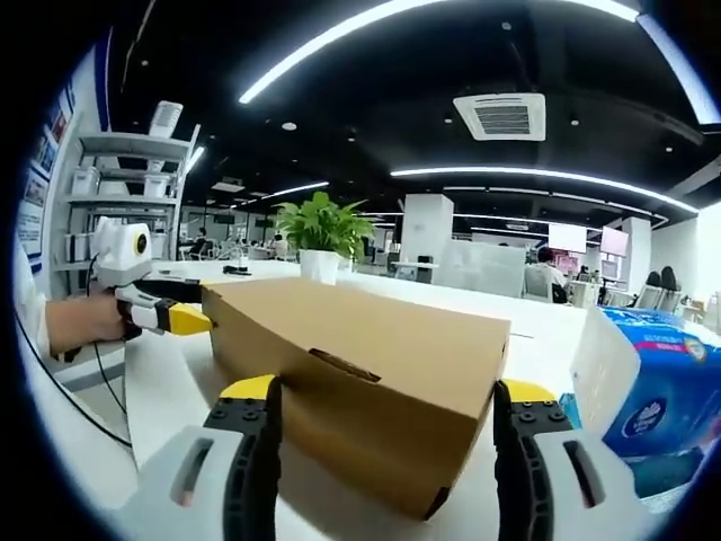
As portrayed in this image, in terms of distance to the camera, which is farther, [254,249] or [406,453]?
[254,249]

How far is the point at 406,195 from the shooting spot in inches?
216.52

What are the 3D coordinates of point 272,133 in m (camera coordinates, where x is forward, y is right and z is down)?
(2.931, -1.682, -2.200)

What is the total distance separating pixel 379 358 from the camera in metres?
0.103

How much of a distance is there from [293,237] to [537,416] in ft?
2.854

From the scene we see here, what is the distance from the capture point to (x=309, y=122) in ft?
8.936

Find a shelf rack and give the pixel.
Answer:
[124, 192]

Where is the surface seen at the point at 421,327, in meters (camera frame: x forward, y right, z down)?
(0.148, 0.027, 0.034)

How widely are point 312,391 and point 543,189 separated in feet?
18.067

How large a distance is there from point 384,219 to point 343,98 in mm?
3650

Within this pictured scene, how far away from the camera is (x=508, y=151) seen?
280.0 cm

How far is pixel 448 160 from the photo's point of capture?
354.6 cm

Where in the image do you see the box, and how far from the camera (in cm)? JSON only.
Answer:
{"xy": [361, 349], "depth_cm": 11.0}

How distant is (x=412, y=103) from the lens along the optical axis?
2.198 m

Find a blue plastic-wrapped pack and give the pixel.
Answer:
(653,395)

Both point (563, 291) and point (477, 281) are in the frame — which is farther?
point (563, 291)

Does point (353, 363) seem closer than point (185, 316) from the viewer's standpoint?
Yes

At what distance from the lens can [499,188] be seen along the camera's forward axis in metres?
4.493

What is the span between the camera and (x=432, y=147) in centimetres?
319.7

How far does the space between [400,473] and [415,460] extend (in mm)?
17
